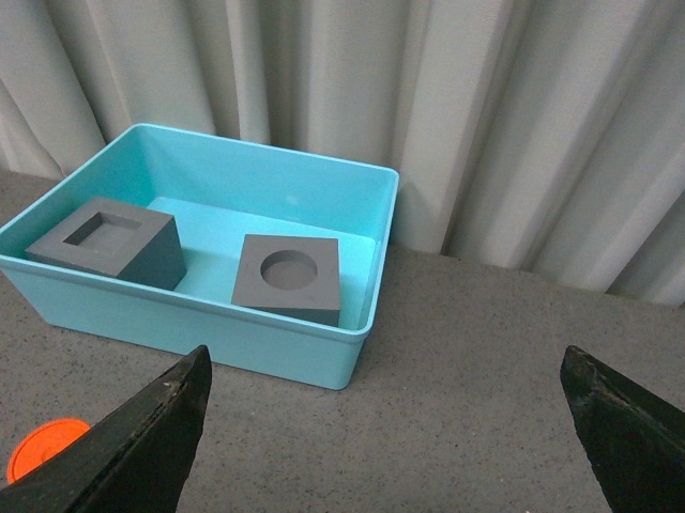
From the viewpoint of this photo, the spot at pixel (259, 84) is 0.456 m away.
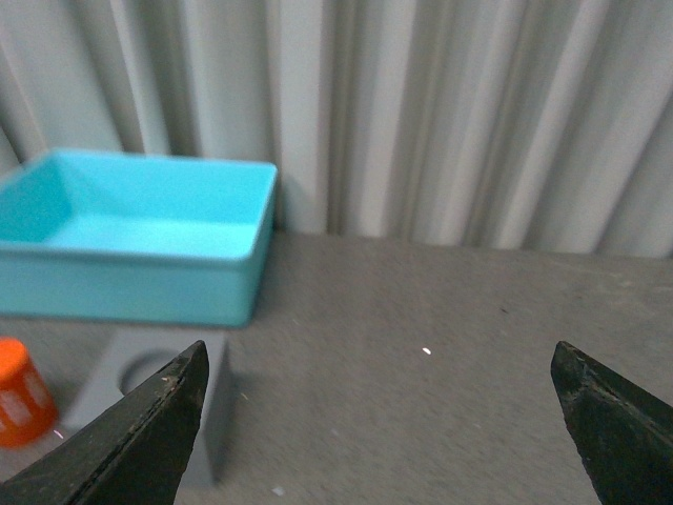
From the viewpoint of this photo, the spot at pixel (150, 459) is 0.074 m away.
